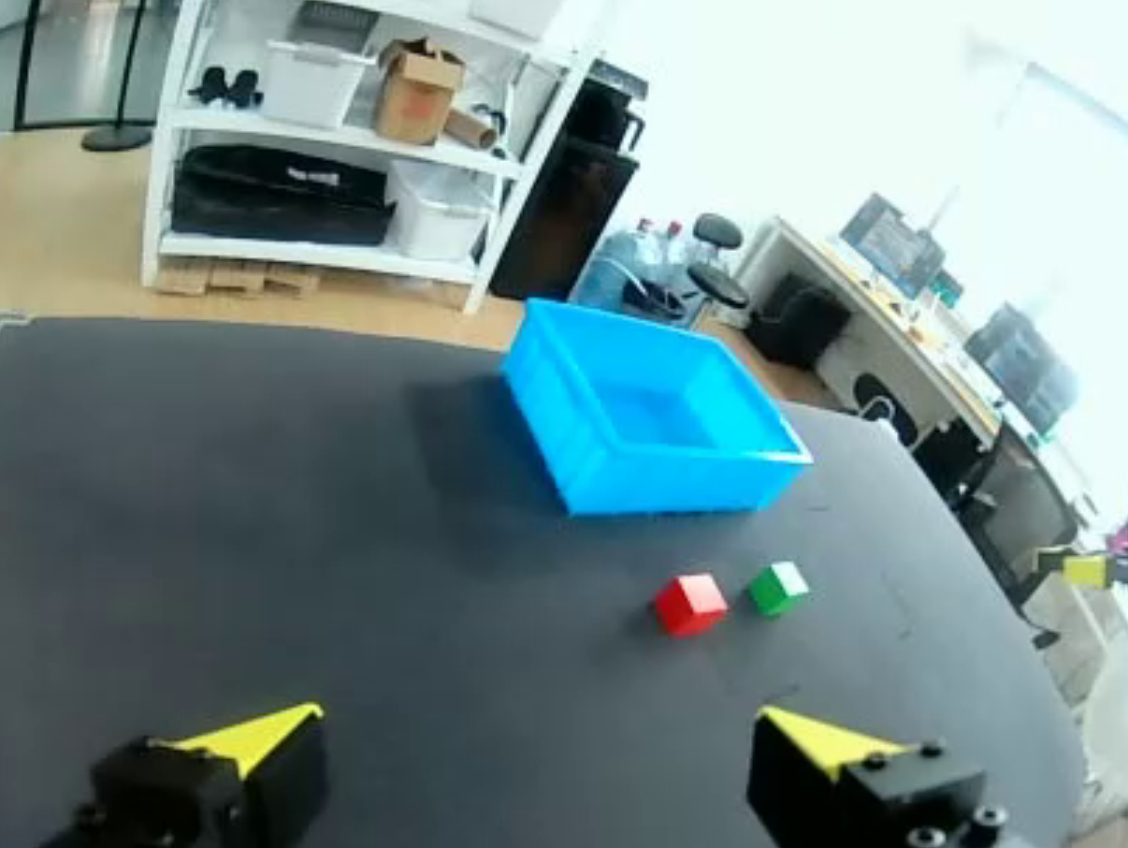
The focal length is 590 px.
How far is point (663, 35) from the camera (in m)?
1.720
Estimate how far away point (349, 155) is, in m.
1.746
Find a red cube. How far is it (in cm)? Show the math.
Pixel: (688, 605)
Edge pixels: (657, 620), (719, 588)
Span in pixels = sqrt((719 - 657)**2 + (620 - 588)**2) = 70 px
Actual span ~ 4.6 cm
Depth = focal length * actual span / span in pixels = 590 * 4.6 / 70 = 38.8 cm
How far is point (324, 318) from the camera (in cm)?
167.4
